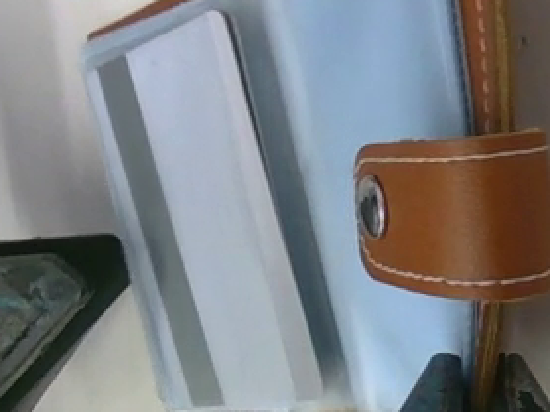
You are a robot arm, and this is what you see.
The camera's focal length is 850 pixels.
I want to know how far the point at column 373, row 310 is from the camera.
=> 161 mm.
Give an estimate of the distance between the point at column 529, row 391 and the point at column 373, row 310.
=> 51 mm.
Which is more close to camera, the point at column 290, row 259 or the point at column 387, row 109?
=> The point at column 387, row 109.
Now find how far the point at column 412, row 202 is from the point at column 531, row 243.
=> 20 mm.
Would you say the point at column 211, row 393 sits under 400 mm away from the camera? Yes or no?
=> Yes.
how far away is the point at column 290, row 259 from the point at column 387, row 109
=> 46 mm.
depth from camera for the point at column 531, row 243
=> 114 mm.
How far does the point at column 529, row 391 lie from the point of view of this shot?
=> 113 mm.
